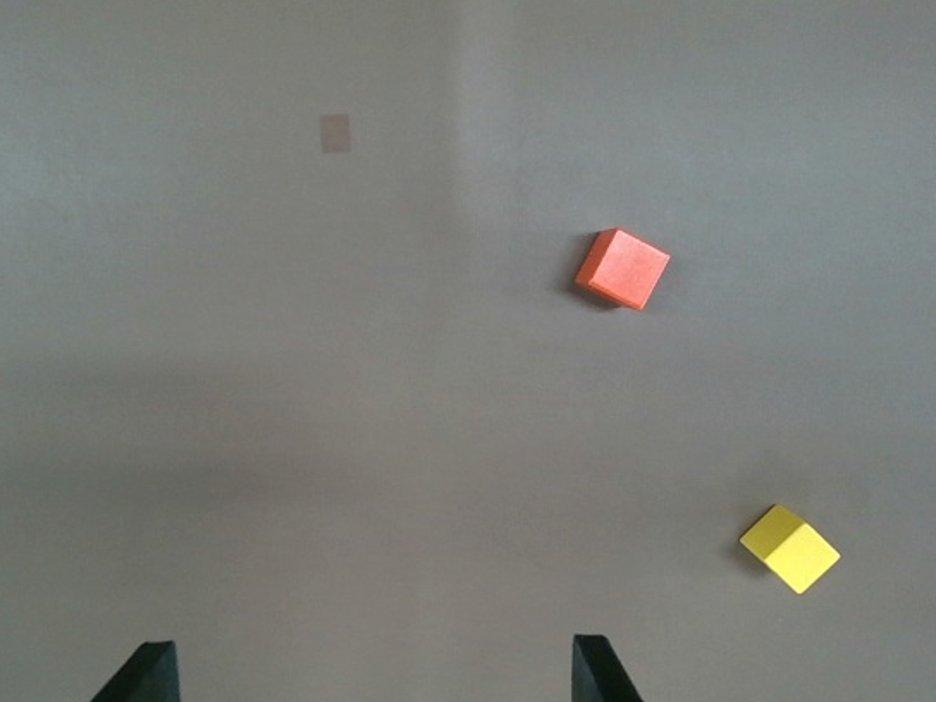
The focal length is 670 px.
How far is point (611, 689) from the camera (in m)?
0.124
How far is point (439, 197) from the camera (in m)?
0.553
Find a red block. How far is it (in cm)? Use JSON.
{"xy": [620, 269], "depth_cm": 52.1}
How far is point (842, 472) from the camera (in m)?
0.610
